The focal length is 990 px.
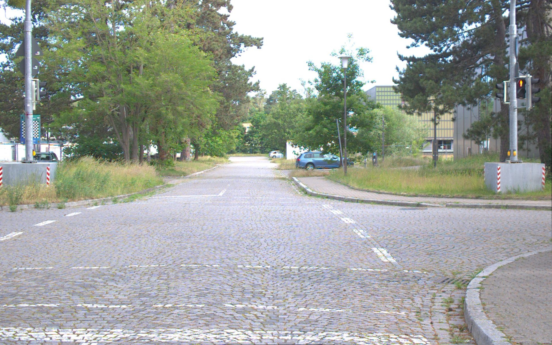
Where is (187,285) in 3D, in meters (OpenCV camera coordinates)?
(-0.96, 1.28, 10.93)

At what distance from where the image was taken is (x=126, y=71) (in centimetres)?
5980

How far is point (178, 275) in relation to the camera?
38.6 feet

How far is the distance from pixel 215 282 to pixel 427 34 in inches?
1376

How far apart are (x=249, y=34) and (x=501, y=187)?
143 feet

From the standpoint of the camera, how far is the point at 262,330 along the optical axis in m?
8.49

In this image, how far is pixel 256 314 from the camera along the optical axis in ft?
30.1

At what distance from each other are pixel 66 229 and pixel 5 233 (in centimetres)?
116

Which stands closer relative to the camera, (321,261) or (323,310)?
(323,310)

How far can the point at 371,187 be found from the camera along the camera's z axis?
34493mm

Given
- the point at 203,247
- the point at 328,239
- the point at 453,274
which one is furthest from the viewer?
the point at 328,239

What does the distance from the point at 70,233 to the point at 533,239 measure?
8.10m

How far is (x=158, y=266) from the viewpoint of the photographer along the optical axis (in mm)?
12536

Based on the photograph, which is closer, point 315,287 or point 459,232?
point 315,287

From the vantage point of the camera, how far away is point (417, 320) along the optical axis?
9.16 metres

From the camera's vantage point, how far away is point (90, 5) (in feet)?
197

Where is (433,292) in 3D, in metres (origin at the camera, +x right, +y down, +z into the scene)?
(1.77, 1.36, 11.00)

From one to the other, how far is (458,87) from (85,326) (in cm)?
3465

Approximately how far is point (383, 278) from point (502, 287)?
1.72 m

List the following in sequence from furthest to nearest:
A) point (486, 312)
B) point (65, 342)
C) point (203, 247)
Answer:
point (203, 247) > point (486, 312) > point (65, 342)

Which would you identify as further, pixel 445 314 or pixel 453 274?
pixel 453 274

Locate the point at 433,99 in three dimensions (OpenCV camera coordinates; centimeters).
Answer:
(682, -294, 4227)

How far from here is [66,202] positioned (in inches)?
1039
